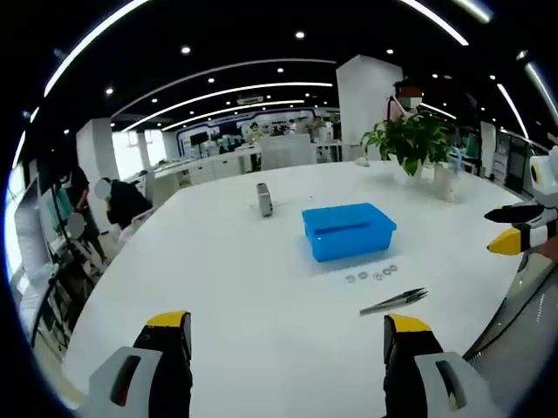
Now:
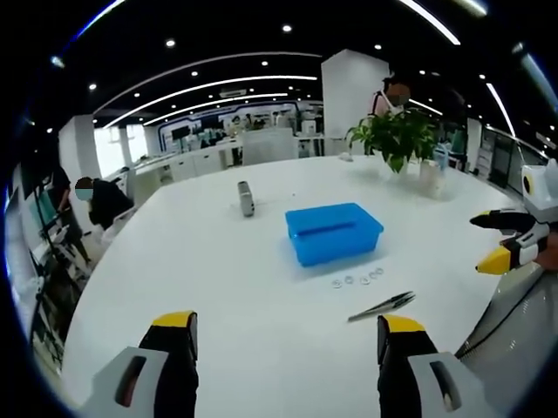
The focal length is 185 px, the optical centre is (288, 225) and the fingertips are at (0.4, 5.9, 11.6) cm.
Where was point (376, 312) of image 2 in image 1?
[388, 306]
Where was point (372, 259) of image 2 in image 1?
[386, 257]
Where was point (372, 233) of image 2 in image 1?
[386, 232]
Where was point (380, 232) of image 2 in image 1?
[393, 229]
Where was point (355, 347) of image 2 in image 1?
[365, 340]
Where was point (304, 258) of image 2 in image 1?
[319, 254]
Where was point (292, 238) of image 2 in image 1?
[308, 235]
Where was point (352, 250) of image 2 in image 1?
[366, 248]
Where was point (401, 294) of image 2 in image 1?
[414, 290]
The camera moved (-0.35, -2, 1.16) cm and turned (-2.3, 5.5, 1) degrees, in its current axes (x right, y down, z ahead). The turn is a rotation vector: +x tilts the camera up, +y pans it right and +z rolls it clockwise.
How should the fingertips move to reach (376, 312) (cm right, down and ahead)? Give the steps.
Match in image 1: (388, 306)
Lens distortion: noticeable, but triangulation still works here
With the camera's turn undone = (388, 306) rotated by (2.3, -5.5, -1) degrees = (366, 292)
Parallax in y = 292 - 312 = -20 px
Pixels from centre = 292 - 225 = 67 px
Depth = (focal length × move down - pixels from centre × move ahead) / parallax = (185 × (-2) - 67 × 1.16) / (-20) = (-370 - 77.72) / (-20) = -447.72 / (-20) = 22.4 cm
Right of the camera ≈ 12.6 cm
Down from the camera ≈ 12.6 cm
From the fingertips = (right, down, depth) - fingertips = (12.6, 12.6, 22.4) - (0.4, 5.9, 11.6) = (12.2, 6.7, 10.8) cm
Between the fingers? no
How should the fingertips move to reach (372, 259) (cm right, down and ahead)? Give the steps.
Match in image 1: (386, 257)
Lens distortion: noticeable, but triangulation still works here
With the camera's turn undone = (386, 257) rotated by (2.3, -5.5, -1) degrees = (364, 247)
Parallax in y = 247 - 259 = -12 px
Pixels from centre = 247 - 225 = 22 px
Depth = (focal length × move down - pixels from centre × move ahead) / parallax = (185 × (-2) - 22 × 1.16) / (-12) = (-370 - 25.52) / (-12) = -395.52 / (-12) = 33.0 cm
Right of the camera ≈ 16.4 cm
Down from the camera ≈ 6.8 cm
From the fingertips = (right, down, depth) - fingertips = (16.4, 6.8, 33.0) - (0.4, 5.9, 11.6) = (16.0, 0.9, 21.4) cm
Between the fingers? no
